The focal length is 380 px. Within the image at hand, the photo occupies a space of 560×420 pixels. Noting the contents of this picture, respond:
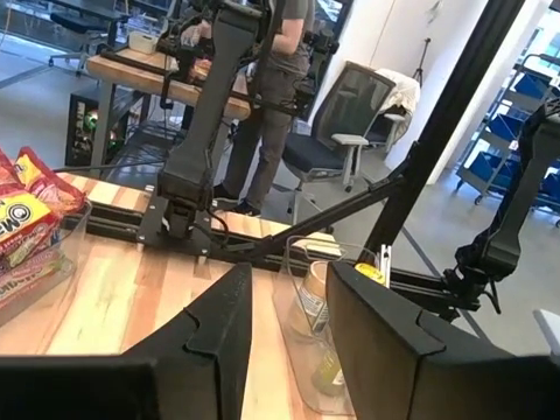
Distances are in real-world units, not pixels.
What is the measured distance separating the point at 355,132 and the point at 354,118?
0.343 feet

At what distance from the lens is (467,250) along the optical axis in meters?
0.789

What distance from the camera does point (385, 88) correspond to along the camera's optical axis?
2832 millimetres

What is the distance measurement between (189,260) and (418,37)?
4.146 meters

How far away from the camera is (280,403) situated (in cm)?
46.2

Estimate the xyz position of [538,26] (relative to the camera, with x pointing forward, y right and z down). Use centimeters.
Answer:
(392.0, 259.6, -184.9)

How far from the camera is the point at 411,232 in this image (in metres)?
3.249

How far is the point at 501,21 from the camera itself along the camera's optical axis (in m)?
0.536

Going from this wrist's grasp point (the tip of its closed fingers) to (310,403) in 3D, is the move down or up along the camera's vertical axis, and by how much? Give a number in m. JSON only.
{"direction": "down", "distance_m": 0.224}

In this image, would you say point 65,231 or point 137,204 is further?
point 137,204

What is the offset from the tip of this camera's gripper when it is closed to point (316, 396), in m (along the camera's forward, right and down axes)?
(0.379, 0.043, 0.221)

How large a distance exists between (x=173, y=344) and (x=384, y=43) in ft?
14.573

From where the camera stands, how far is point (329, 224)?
2.192ft

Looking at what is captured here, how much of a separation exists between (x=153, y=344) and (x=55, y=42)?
17.210ft

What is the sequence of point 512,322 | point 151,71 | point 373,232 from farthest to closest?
point 512,322 > point 151,71 > point 373,232

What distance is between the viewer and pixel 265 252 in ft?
2.261

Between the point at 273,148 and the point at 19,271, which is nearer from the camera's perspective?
the point at 19,271

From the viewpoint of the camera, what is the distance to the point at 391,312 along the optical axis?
0.075 metres

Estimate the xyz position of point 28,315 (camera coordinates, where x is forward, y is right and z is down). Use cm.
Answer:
(44.5, -31.0, 13.0)

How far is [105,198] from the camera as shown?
71.6 cm

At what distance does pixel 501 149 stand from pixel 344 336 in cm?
475.8

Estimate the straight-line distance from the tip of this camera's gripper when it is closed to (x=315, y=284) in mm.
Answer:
427

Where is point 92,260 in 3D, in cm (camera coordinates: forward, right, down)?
(56.5, -28.8, 7.8)

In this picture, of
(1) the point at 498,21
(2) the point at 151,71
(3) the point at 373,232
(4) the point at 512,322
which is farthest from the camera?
(4) the point at 512,322

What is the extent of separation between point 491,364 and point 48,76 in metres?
4.865

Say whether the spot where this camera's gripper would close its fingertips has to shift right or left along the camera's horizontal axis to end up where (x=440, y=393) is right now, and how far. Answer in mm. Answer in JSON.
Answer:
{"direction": "right", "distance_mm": 18}
